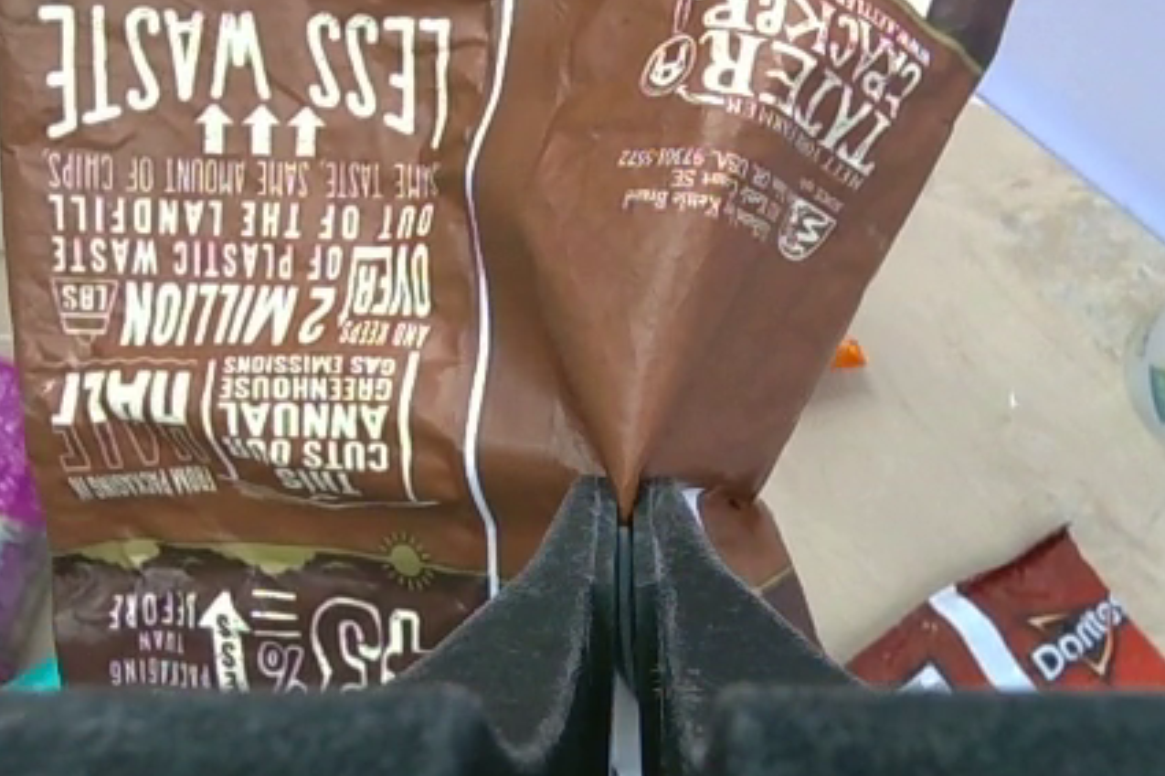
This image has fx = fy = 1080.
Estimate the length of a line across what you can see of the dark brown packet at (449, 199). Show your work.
Physical size ~ 14.0 cm
Edges: (5, 196), (910, 204)
Size in the image = sqrt((910 - 5)**2 + (204 - 196)**2) = 905 px
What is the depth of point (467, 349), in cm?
15.9
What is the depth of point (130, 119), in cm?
16.7
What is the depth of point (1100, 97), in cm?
57.9
